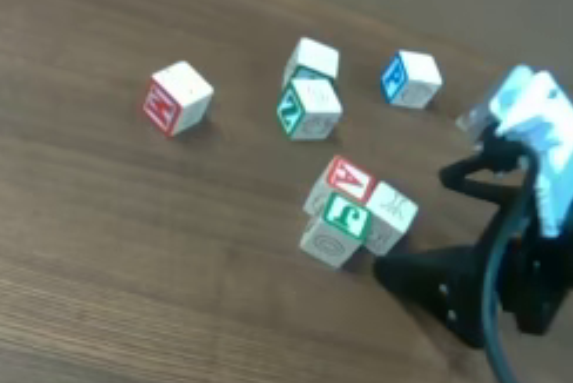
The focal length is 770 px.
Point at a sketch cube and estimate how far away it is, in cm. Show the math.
Location: (311, 111)
Opposite edges: (278, 109), (341, 109)
Apparent span = 341 − 278 = 63 px
Actual span ≈ 4.3 cm
Depth = focal length × actual span / apparent span = 770 × 4.3 / 63 = 52.6 cm
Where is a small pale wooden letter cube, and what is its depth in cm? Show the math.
Location: (336, 229)
Opposite edges: (319, 260), (352, 203)
Apparent span = √((352 − 319)² + (260 − 203)²) = 66 px
Actual span ≈ 4.0 cm
Depth = focal length × actual span / apparent span = 770 × 4.0 / 66 = 46.7 cm
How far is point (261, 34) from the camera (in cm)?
57.6
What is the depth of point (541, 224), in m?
0.398
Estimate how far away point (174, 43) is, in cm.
54.1
